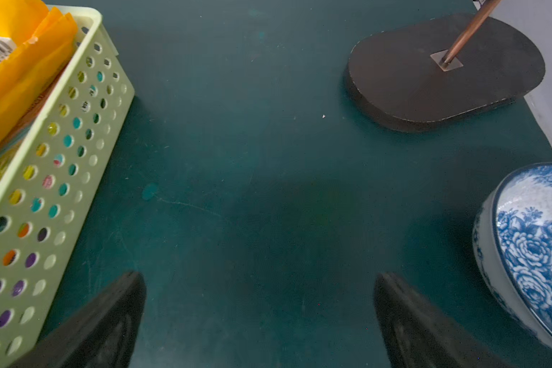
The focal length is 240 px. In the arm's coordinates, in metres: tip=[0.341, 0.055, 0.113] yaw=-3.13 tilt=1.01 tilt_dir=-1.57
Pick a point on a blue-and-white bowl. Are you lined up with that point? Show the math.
Blue-and-white bowl: at (532, 223)
Where the gripper would land if lowered straight down: (254, 296)
Error right in the picture ≈ 0.212 m
Error up in the picture ≈ 0.046 m
Picture right, in the arm's axes = (cos(yaw), sin(yaw)) = (cos(-3.13), sin(-3.13)) = (-1.000, -0.012)
Picture up, in the arm's axes = (-sin(yaw), cos(yaw)) = (0.012, -1.000)
Move = error right × picture right + error up × picture up = 0.212 × (-1.000, -0.012) + 0.046 × (0.012, -1.000) = (-0.211, -0.049) m
Target = tip + move = (0.341, 0.055) + (-0.211, -0.049) = (0.130, 0.006) m
Distance to move = √((-0.211)² + (-0.049)²) = 0.217 m
Lined up (within 0.02 m)? 0.217 ≥ 0.02, so no
